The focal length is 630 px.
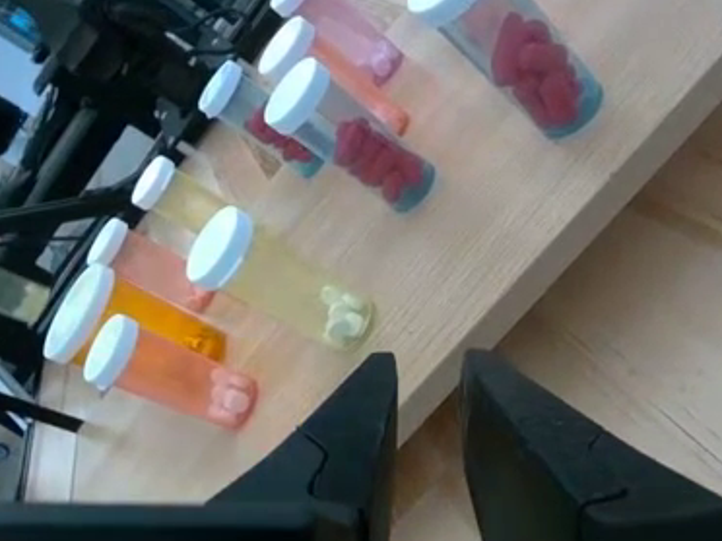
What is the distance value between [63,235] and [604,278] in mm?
794

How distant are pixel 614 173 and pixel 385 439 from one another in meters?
0.132

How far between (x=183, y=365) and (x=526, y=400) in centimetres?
19.5

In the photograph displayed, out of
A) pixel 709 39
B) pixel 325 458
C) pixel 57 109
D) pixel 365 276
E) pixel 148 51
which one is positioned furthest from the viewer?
pixel 57 109

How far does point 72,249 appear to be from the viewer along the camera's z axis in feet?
2.505

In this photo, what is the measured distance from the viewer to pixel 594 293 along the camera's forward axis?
0.690 feet

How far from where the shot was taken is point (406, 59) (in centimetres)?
30.2

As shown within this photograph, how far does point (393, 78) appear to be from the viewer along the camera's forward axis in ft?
0.994

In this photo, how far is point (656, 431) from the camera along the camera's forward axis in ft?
0.573

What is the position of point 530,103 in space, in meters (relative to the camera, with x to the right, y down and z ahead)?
(0.052, -0.051, 0.188)

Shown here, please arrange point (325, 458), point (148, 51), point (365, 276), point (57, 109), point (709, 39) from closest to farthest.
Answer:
1. point (325, 458)
2. point (709, 39)
3. point (365, 276)
4. point (148, 51)
5. point (57, 109)

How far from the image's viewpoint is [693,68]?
0.172 meters

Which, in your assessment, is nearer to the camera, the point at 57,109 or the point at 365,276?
the point at 365,276

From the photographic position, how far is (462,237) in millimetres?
212

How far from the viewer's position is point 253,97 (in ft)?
0.952

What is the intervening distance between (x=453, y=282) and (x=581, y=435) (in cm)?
13.5

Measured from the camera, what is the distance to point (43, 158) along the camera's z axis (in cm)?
102.3

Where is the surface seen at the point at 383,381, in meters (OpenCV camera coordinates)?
(0.003, 0.016, 0.089)

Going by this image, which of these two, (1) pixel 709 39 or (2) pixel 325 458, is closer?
(2) pixel 325 458

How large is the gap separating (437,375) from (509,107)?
0.102m

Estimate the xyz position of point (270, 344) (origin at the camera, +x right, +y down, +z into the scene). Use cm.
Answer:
(-4.1, 3.4, 28.2)

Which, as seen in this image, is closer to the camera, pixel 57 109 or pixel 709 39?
pixel 709 39

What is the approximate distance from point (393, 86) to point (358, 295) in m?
0.121
